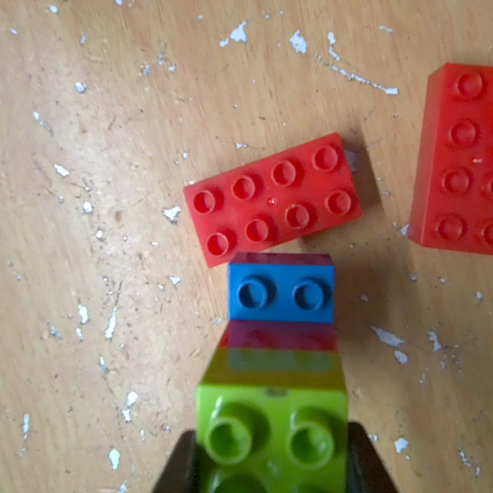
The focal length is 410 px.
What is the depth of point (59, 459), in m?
0.20
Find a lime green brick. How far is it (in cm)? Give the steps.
Position in the image: (272, 429)
Endpoints: (201, 446), (345, 449)
Size in pixels = √((345 - 201)² + (449 - 446)²) = 144 px
Actual size ≈ 2.8 cm
Depth = focal length · actual size / size in pixels = 410 · 2.8 / 144 = 8.0 cm
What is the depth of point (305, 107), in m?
0.17
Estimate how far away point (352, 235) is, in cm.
17.3
